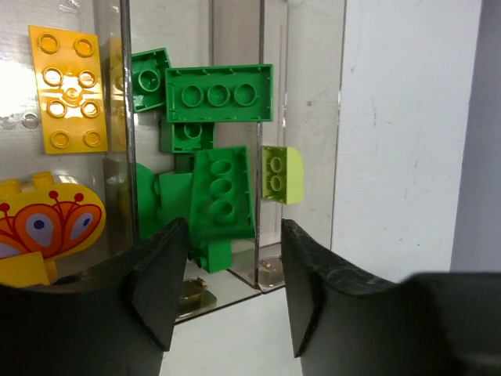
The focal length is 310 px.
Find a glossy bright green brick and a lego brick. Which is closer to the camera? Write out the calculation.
Glossy bright green brick: at (150, 63), depth ≈ 18.5 cm
Lego brick: at (66, 63), depth ≈ 15.9 cm
Depths: 15.9 < 18.5
Closer: lego brick
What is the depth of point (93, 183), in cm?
19.5
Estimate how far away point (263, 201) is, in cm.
28.2
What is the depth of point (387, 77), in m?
0.367
